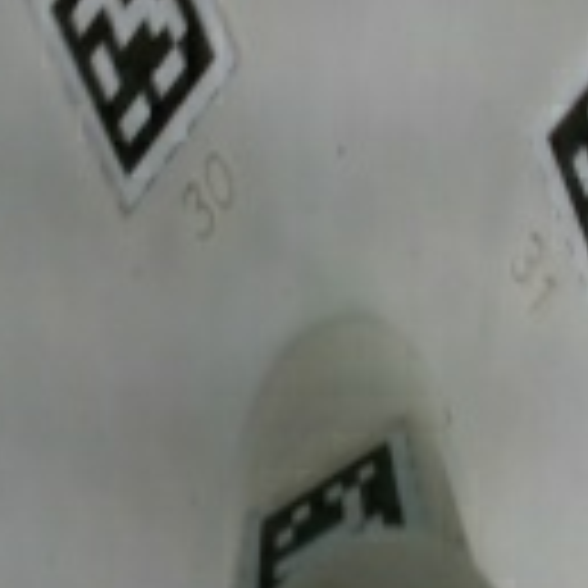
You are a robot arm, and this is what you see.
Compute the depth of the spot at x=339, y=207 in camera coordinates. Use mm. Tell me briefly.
The distance from the camera to the spot at x=339, y=207 is 133 millimeters.
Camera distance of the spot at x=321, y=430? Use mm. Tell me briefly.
The spot at x=321, y=430 appears at a camera distance of 130 millimeters.
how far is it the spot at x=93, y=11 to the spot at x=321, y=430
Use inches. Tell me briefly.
From the spot at x=93, y=11 to the spot at x=321, y=430 it is 2.3 inches.
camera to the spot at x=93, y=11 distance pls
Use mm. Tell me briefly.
The spot at x=93, y=11 has a depth from the camera of 130 millimeters.
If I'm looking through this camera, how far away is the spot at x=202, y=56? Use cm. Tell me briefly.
Looking through the camera, the spot at x=202, y=56 is about 13.0 centimeters away.
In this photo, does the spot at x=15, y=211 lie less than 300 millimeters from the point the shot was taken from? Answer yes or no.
yes
